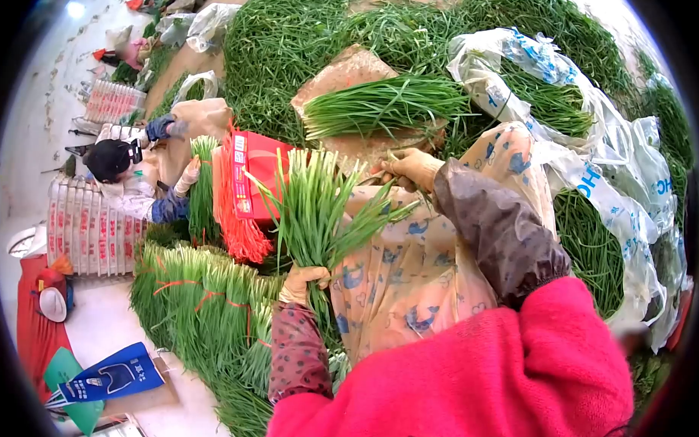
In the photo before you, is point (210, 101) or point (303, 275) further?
point (210, 101)

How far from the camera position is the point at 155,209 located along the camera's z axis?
799 mm

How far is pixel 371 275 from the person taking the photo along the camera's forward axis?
1.434 ft

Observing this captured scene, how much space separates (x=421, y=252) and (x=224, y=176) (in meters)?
0.605

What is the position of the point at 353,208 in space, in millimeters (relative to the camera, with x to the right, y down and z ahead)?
(9, -21, 503)

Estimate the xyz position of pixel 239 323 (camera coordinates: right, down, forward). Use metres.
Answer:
(-0.326, 0.309, 0.584)

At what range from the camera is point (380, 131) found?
602 mm

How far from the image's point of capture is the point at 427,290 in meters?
0.313

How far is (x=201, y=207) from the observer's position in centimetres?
85.0

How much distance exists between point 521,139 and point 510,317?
0.336 meters

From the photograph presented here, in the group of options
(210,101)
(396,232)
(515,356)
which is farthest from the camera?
(210,101)

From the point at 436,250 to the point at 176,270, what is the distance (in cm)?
81.4

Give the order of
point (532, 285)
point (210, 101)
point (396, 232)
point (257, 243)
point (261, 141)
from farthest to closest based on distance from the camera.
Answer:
point (210, 101) > point (261, 141) > point (257, 243) > point (396, 232) > point (532, 285)

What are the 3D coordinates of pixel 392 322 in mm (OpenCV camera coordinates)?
(61, 148, 303)

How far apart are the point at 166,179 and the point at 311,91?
0.832 metres

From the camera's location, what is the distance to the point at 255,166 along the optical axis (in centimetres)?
64.4

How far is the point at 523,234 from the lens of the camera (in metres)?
0.228

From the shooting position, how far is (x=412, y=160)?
386 millimetres

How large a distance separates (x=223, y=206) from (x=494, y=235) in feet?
2.296

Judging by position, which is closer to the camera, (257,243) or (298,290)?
(298,290)

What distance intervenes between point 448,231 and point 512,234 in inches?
9.52

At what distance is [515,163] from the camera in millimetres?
345

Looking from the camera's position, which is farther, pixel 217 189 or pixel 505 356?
pixel 217 189
